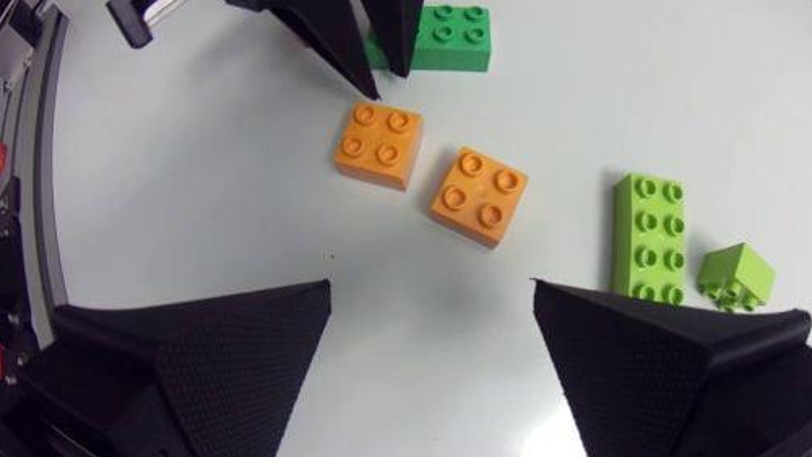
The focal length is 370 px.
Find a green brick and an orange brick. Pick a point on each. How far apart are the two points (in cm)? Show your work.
Green brick: at (648, 195), depth ~ 14.7 cm
Orange brick: at (481, 187), depth ~ 15.1 cm
Difference in the image plane ~ 7.7 cm
Depth difference = 15.1 - 14.7 = 0.4 cm
Distance = sqrt(difference in the image plane**2 + depth difference**2) = sqrt(7.7**2 + 0.4**2) = 7.7 cm
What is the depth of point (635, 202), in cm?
15.0
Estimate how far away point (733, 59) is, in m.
0.202
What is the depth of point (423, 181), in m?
0.173
